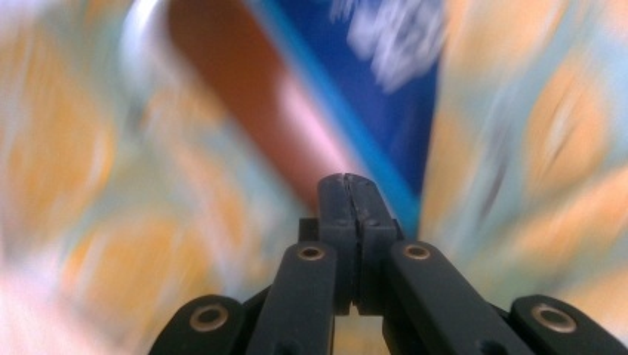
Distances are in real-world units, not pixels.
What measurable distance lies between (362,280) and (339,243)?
1.1 cm

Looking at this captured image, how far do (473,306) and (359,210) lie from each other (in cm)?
3.7

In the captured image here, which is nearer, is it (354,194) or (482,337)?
(482,337)

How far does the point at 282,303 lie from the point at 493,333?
0.111ft

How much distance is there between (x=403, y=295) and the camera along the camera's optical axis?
0.062 meters

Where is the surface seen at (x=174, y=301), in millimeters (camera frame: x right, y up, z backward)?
(-73, -65, -168)

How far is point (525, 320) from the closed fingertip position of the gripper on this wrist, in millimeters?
66

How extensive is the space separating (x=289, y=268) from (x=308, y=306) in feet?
0.040

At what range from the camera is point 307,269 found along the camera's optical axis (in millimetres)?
65

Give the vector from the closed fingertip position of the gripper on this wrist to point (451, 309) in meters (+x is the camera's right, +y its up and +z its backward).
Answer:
(0.014, -0.016, 0.058)

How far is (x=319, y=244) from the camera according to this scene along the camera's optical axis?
0.074 m

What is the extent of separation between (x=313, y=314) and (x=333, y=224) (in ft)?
0.096

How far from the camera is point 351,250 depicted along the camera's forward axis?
78 mm

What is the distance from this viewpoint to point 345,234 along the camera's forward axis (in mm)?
78

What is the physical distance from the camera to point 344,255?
0.258 feet

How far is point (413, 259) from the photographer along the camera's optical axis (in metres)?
0.068

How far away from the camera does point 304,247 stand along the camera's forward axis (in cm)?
7.3

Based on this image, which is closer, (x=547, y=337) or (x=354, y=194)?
(x=547, y=337)

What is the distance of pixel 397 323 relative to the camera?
0.068 meters

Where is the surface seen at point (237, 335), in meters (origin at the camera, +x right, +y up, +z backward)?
(-0.012, -0.026, -0.052)

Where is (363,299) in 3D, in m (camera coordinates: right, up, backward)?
(0.012, -0.030, -0.079)

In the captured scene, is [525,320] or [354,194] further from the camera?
[354,194]

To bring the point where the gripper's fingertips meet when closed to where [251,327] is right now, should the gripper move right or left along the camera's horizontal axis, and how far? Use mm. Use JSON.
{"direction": "left", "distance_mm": 20}
